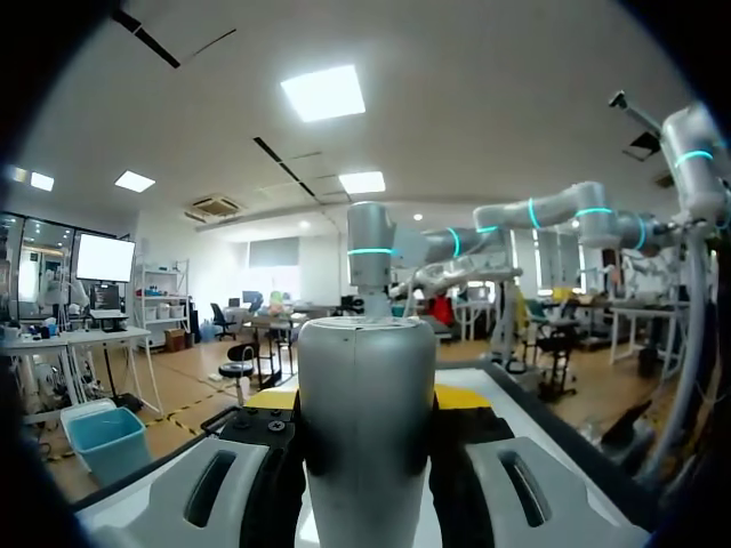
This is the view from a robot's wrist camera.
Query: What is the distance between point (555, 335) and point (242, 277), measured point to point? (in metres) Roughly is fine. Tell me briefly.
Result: approx 6.0 metres
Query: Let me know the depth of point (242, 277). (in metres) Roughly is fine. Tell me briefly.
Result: Depth: 5.2 metres.
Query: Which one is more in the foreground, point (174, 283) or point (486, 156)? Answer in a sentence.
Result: It's point (486, 156).
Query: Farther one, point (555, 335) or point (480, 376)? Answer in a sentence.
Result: Point (555, 335) is farther.
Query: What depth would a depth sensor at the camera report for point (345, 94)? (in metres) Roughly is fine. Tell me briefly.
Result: Depth: 1.5 metres.
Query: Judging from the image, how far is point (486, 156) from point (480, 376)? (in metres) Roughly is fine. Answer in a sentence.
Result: My estimate is 2.8 metres.
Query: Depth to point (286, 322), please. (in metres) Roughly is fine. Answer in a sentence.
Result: Point (286, 322) sits about 2.2 metres away.
